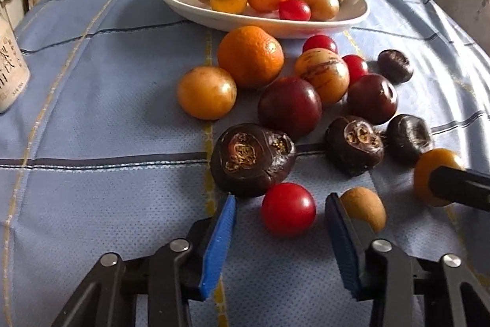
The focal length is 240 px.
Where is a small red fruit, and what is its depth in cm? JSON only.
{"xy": [288, 210], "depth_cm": 10.8}
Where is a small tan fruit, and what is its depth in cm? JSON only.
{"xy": [365, 208], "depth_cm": 11.3}
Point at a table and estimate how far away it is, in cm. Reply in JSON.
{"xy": [86, 196], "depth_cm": 11.0}
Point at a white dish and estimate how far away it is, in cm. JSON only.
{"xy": [205, 15], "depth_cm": 17.6}
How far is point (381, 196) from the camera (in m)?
0.145
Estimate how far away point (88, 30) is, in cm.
20.0
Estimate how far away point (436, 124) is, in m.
0.203
